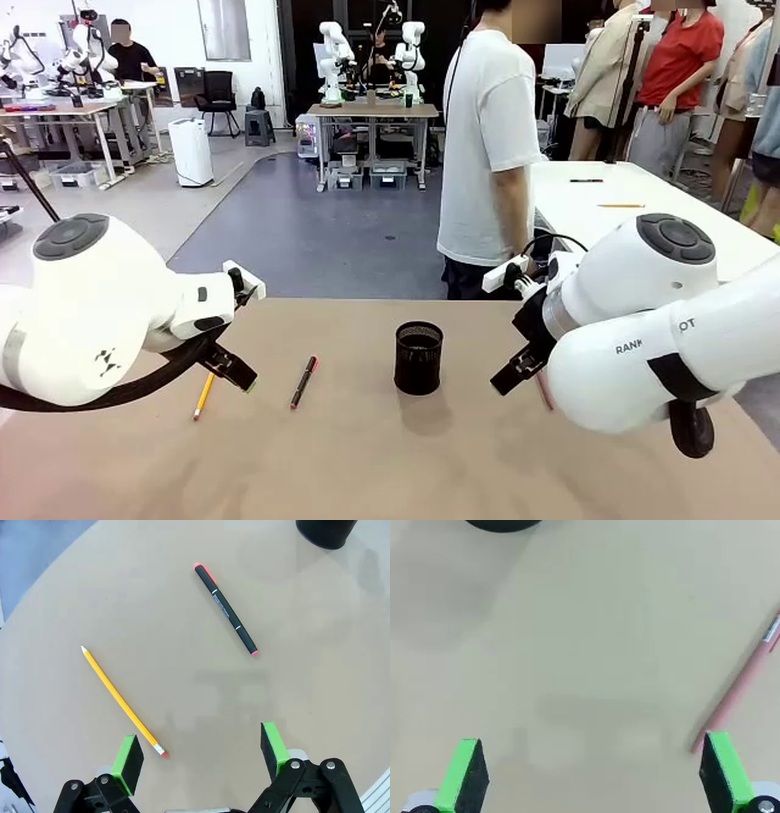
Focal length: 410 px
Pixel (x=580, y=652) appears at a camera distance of 0.270 metres.
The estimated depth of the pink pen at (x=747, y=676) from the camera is 0.282 metres.
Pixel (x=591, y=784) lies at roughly 0.266 metres from the camera.
